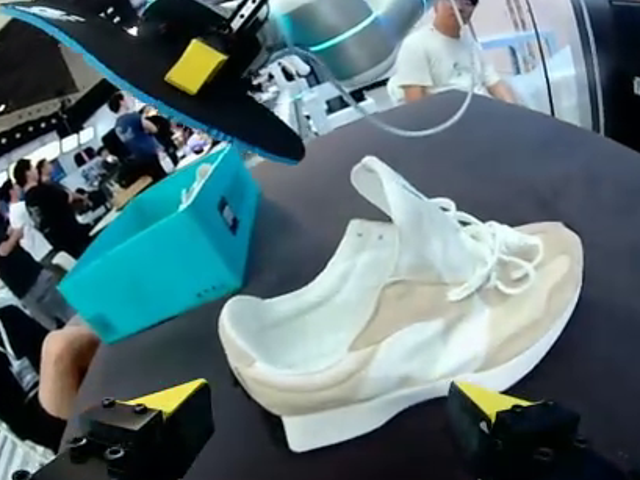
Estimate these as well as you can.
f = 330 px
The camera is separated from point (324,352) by 20 cm.
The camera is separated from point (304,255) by 45 cm.
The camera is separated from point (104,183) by 249 cm.
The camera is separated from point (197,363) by 35 cm.
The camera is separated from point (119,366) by 41 cm.
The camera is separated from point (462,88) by 124 cm.
